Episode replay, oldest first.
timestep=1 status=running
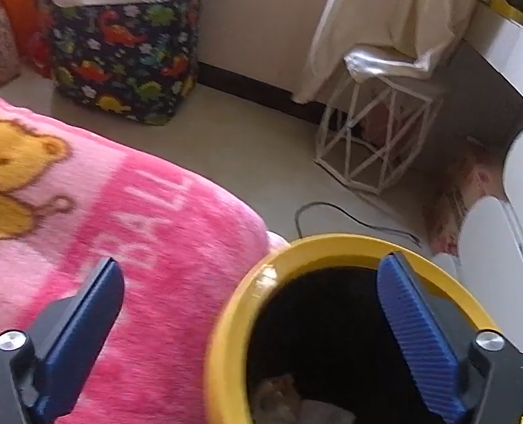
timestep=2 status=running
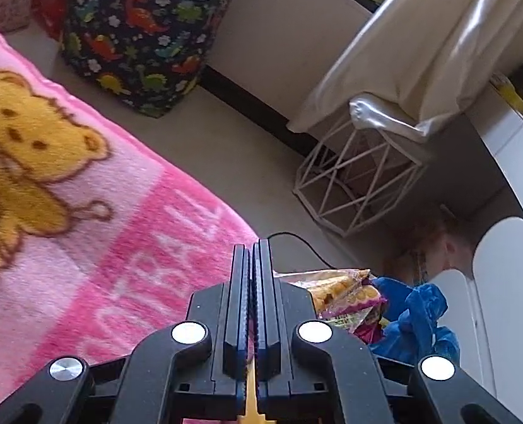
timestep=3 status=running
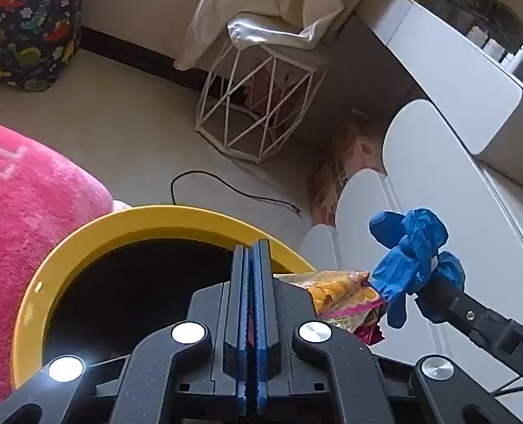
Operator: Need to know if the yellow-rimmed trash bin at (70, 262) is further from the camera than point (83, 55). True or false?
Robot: false
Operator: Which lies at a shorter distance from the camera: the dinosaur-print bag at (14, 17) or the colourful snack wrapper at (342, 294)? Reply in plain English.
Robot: Of the colourful snack wrapper at (342, 294) and the dinosaur-print bag at (14, 17), the one nearer the lens is the colourful snack wrapper.
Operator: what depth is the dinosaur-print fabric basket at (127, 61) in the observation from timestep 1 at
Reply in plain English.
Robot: Looking through the camera, the dinosaur-print fabric basket at (127, 61) in the observation from timestep 1 is about 40.5 in away.
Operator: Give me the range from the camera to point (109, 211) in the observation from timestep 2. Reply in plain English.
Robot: The distance between the lens and point (109, 211) in the observation from timestep 2 is 11.7 in.
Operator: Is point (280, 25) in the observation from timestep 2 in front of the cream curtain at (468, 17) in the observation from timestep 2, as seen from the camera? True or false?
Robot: false
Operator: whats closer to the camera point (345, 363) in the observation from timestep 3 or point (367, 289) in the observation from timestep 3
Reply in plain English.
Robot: From the camera's viewpoint, the closer of point (345, 363) in the observation from timestep 3 and point (367, 289) in the observation from timestep 3 is point (345, 363) in the observation from timestep 3.
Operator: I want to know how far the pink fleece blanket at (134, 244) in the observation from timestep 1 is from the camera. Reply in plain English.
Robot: The pink fleece blanket at (134, 244) in the observation from timestep 1 appears at a camera distance of 11.7 in.
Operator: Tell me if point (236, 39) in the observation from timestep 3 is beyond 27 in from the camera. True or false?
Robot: true
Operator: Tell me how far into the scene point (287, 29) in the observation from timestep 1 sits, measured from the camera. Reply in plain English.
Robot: The distance from the camera to point (287, 29) in the observation from timestep 1 is 51.2 in.
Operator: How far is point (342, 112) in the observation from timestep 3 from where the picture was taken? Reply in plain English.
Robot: Relative to the camera, point (342, 112) in the observation from timestep 3 sits at a depth of 52.6 in.
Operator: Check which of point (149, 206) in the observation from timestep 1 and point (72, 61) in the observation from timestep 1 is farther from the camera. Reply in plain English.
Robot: Between point (149, 206) in the observation from timestep 1 and point (72, 61) in the observation from timestep 1, the more distant from the lens is point (72, 61) in the observation from timestep 1.
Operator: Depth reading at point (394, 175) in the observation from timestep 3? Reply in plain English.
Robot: From the lens, point (394, 175) in the observation from timestep 3 is about 29.4 in away.
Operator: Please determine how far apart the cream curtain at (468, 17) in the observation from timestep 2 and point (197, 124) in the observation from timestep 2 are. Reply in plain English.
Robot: The cream curtain at (468, 17) in the observation from timestep 2 and point (197, 124) in the observation from timestep 2 are 38.8 in apart.
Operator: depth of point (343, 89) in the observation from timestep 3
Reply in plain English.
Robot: From the look of it, point (343, 89) in the observation from timestep 3 is 55.7 in from the camera.
